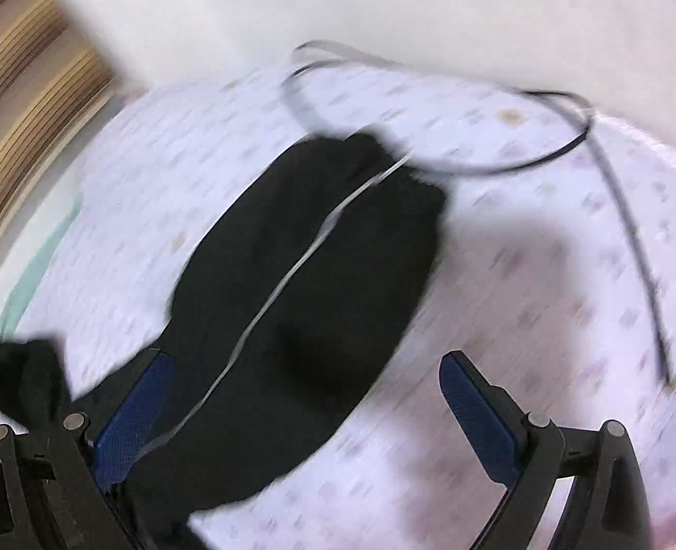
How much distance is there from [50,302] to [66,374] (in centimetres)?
19.2

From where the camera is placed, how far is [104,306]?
0.45 metres

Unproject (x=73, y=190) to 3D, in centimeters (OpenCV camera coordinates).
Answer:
(-70.2, -22.1, 60.8)

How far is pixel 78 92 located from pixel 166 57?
26.1 cm

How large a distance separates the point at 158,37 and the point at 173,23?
0.153 feet

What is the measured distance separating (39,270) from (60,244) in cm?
15.7

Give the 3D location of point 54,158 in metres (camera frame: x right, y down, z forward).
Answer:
(-0.704, -0.288, 0.514)

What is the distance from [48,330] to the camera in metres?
0.49

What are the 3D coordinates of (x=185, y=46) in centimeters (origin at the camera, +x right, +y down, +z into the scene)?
(-32.2, -50.3, 50.4)

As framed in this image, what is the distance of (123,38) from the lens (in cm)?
42.0

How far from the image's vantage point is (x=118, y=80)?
54.3 cm

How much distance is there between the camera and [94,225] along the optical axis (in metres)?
0.50

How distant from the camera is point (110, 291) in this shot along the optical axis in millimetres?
445

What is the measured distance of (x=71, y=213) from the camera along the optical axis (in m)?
0.57

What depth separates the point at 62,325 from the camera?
47.9 centimetres

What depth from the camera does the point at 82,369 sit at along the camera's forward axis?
1.395 feet
